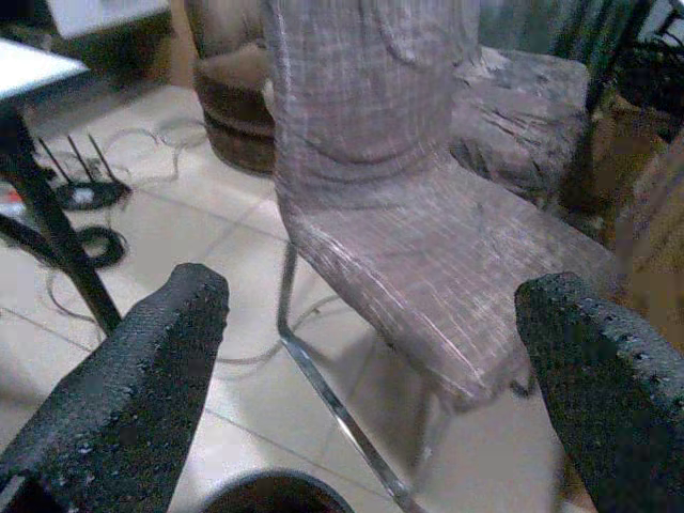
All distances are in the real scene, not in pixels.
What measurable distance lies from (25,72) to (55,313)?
0.835 m

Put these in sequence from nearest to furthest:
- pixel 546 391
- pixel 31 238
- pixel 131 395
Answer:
pixel 131 395 < pixel 546 391 < pixel 31 238

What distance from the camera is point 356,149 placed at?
0.724 metres

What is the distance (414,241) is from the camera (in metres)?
0.664

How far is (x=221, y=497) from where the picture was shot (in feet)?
1.792

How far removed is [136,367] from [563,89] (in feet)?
4.349

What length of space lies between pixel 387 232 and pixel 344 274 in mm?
105

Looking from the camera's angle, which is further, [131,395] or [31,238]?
[31,238]

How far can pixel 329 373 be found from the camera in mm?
948

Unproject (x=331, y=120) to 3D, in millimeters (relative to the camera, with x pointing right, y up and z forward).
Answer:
(-16, 205, 674)

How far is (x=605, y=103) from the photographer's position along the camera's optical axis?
123.6 cm

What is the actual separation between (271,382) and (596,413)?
2.986 ft

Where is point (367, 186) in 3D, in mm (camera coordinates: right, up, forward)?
(44, 114, 757)

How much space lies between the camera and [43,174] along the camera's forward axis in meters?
0.439

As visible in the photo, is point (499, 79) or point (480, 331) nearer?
point (480, 331)

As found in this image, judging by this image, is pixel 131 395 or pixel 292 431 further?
pixel 292 431

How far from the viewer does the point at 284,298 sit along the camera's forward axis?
35.59 inches

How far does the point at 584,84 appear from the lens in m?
1.174

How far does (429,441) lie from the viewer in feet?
2.753

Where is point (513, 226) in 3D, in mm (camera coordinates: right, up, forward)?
(278, 42, 700)

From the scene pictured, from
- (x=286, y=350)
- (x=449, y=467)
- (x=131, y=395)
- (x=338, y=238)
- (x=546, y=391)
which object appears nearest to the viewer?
(x=131, y=395)

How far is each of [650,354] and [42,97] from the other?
461mm

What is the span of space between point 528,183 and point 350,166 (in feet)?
1.292
